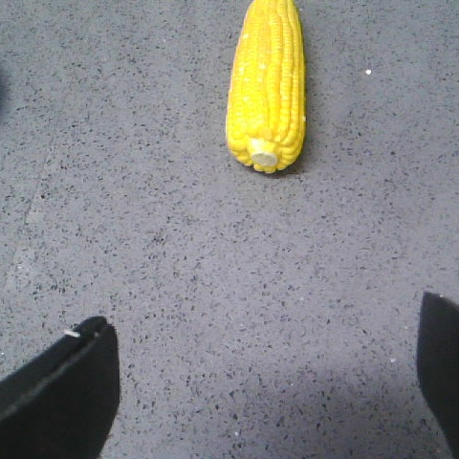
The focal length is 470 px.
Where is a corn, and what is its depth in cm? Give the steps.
Location: (266, 114)
Edges: (230, 86), (304, 86)
Apparent size = 304 − 230 = 74 px
Physical size ≈ 4.9 cm
Depth = focal length × physical size ÷ apparent size = 470 × 4.9 ÷ 74 = 31.1 cm
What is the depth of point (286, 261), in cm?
28.2
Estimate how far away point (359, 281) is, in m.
0.276
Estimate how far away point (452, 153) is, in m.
0.328
